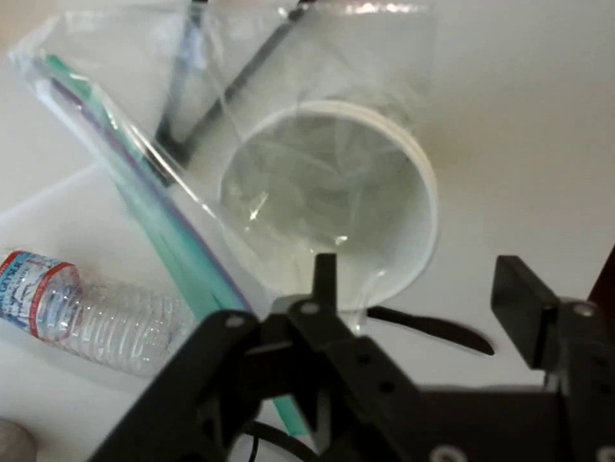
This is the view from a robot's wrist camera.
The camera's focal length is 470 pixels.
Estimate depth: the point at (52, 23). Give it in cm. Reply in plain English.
About 30.1 cm from the camera.
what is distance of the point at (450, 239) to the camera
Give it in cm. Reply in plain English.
Estimated at 31.2 cm.
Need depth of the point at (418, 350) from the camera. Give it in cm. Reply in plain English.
I'd estimate 36.1 cm.
